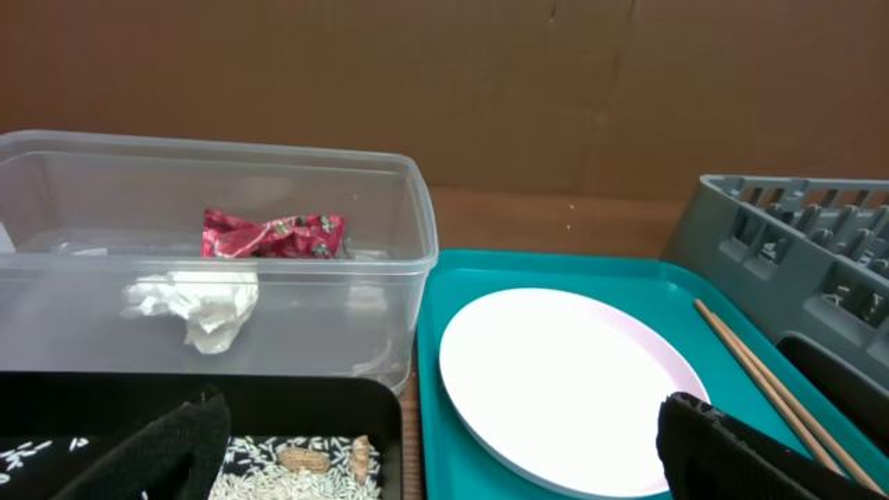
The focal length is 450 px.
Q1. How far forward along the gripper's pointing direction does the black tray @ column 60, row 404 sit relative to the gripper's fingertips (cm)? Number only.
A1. 10.7

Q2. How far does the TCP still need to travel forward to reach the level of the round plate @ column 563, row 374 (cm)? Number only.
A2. 18.8

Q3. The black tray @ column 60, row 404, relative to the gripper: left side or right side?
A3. left

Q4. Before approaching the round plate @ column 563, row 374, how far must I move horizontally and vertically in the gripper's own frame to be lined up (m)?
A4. 0.087 right, 0.155 down

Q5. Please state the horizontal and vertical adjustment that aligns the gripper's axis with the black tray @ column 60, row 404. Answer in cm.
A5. 20.5 left, 10.7 down

